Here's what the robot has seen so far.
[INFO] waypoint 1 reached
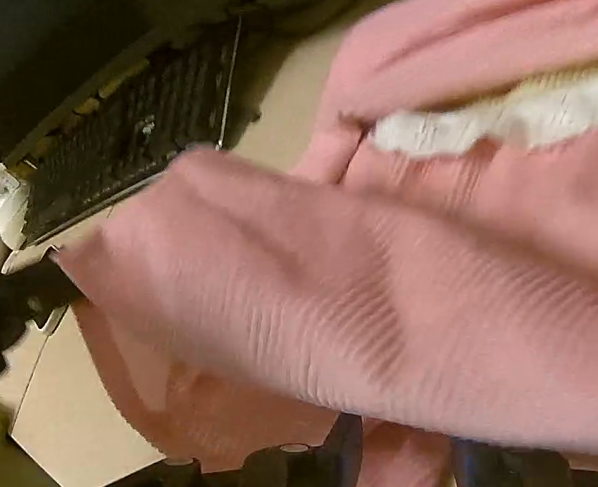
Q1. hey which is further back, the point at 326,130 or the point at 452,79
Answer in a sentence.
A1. Measured from the camera, the farther of the point at 326,130 and the point at 452,79 is the point at 326,130.

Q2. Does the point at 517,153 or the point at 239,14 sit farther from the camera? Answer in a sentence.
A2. Between the point at 517,153 and the point at 239,14, the greater distance from the camera belongs to the point at 239,14.

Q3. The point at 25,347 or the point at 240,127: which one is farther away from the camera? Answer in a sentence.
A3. Of the pair the point at 25,347 and the point at 240,127, the one farther out is the point at 25,347.

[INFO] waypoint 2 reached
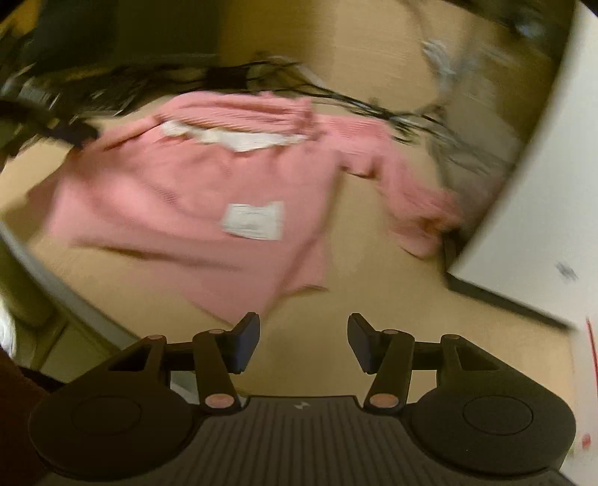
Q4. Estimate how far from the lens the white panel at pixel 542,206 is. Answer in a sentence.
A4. Seen from the camera, the white panel at pixel 542,206 lies at a depth of 157 millimetres.

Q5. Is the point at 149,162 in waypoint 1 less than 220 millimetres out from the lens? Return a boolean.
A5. False

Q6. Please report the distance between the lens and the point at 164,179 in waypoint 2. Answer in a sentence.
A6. The distance between the lens and the point at 164,179 in waypoint 2 is 274 millimetres.

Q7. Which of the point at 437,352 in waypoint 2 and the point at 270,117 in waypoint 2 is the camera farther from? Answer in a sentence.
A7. Checking the point at 437,352 in waypoint 2 against the point at 270,117 in waypoint 2, the farther from the camera turns out to be the point at 270,117 in waypoint 2.

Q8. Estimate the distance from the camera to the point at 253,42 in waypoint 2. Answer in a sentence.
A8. The point at 253,42 in waypoint 2 is at a depth of 481 millimetres.

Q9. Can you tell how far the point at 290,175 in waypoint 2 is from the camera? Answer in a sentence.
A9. The depth of the point at 290,175 in waypoint 2 is 291 millimetres.

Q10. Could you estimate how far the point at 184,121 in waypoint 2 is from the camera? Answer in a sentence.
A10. The picture puts the point at 184,121 in waypoint 2 at a depth of 321 millimetres.

